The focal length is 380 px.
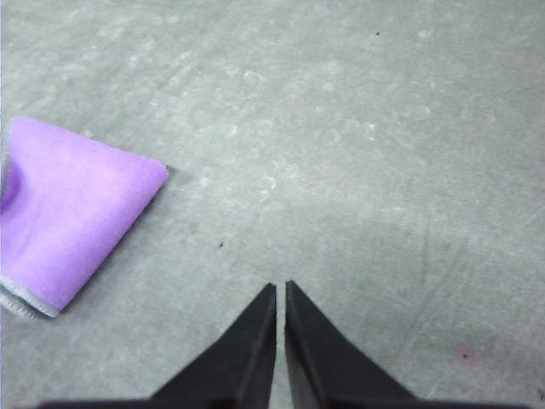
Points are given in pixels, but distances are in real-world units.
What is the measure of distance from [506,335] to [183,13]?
41.1cm

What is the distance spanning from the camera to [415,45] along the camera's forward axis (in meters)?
0.337

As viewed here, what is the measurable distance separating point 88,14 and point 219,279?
1.224ft

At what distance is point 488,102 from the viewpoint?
0.959 ft

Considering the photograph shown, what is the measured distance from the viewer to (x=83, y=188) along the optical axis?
26.4 cm

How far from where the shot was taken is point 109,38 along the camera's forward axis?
0.408 metres

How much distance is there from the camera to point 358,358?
0.080 metres

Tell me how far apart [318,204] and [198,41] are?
0.228 m

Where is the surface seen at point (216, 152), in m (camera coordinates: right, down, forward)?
(-0.050, -0.041, 0.304)

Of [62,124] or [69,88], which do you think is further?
[69,88]

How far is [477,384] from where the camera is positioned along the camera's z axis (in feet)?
0.648

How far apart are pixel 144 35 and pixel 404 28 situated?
0.849 feet

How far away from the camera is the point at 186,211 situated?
27.7 centimetres

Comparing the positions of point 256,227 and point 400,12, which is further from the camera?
point 400,12

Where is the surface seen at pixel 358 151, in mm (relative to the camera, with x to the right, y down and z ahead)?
(58, -39, 285)

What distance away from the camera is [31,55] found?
41.1 centimetres

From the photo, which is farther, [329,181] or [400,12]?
[400,12]

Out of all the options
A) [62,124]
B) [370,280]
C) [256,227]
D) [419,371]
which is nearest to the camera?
[419,371]

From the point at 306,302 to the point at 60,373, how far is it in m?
0.198

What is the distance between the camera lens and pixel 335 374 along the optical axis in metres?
0.073

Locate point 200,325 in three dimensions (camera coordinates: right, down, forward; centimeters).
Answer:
(-4.8, 7.4, 23.2)

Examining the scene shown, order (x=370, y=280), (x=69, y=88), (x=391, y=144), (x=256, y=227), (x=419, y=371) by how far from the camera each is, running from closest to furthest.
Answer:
(x=419, y=371)
(x=370, y=280)
(x=256, y=227)
(x=391, y=144)
(x=69, y=88)

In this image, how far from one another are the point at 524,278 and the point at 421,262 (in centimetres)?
5.6
